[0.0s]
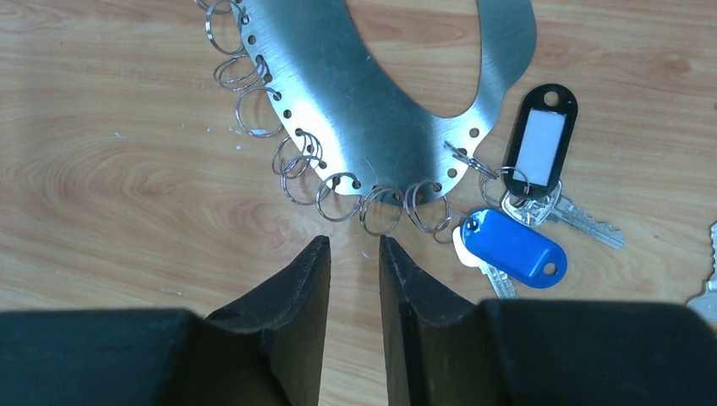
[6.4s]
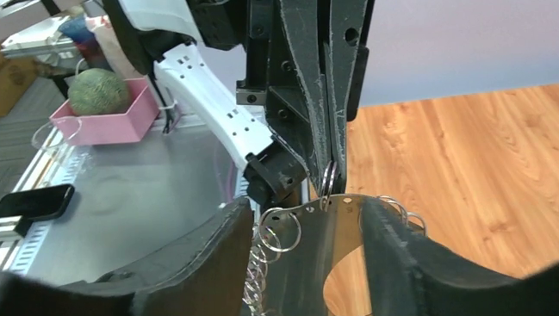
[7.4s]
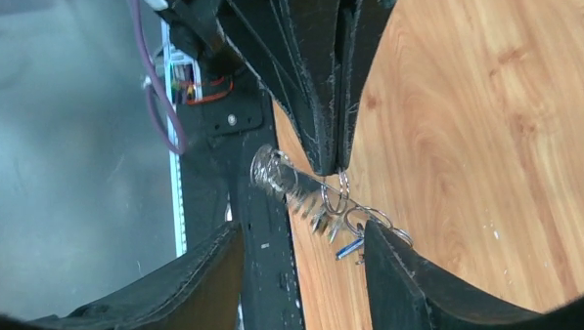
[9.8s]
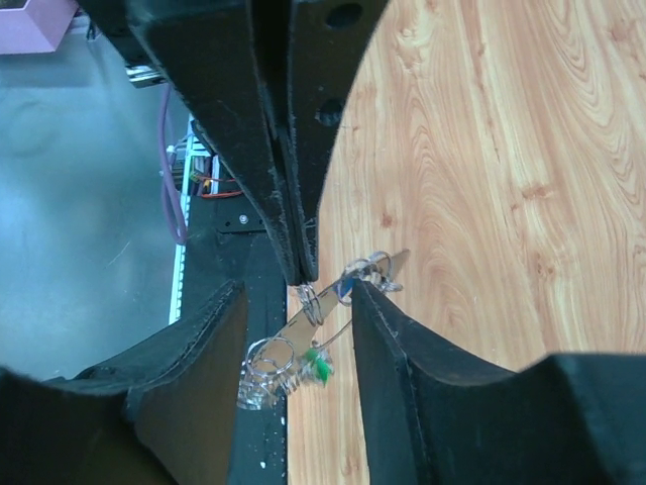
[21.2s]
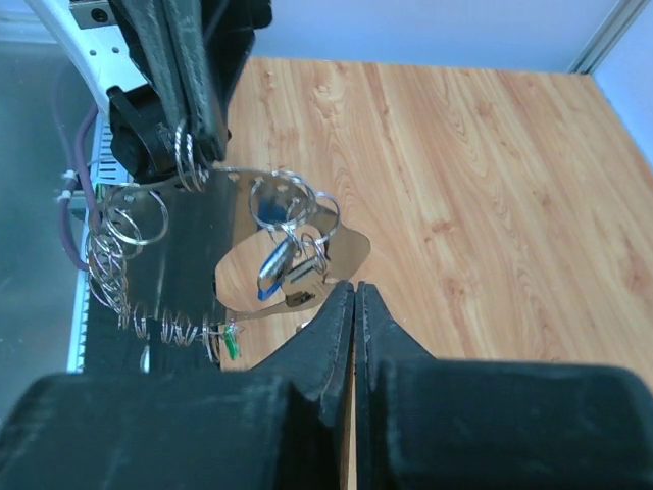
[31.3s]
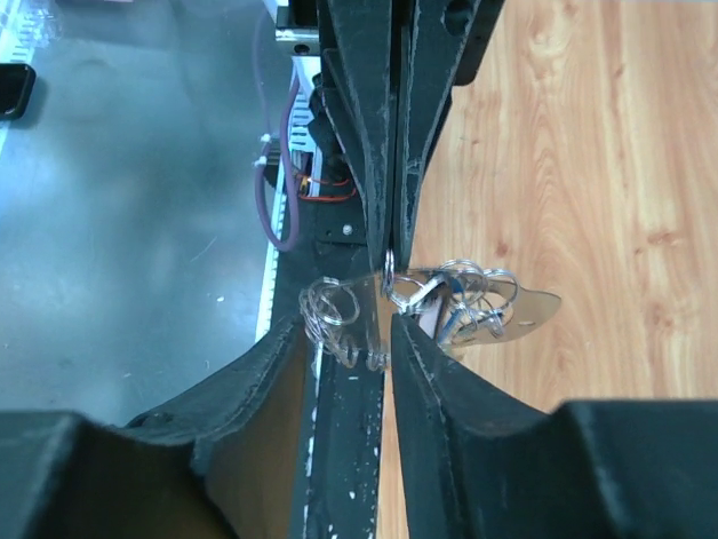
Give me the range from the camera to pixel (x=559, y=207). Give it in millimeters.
530
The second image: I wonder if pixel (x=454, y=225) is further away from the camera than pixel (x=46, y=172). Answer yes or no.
no
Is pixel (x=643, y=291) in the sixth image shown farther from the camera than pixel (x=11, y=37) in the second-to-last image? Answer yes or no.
no
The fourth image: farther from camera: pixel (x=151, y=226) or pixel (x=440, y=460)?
pixel (x=151, y=226)
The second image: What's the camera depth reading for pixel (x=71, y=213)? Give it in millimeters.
705
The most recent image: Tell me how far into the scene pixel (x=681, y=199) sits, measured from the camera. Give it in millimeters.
529
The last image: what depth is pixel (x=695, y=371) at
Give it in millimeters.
476
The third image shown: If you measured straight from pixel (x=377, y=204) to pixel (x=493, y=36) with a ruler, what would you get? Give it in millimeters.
244
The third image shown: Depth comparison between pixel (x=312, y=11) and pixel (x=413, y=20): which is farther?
pixel (x=413, y=20)
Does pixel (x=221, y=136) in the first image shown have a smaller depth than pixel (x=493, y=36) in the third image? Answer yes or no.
yes
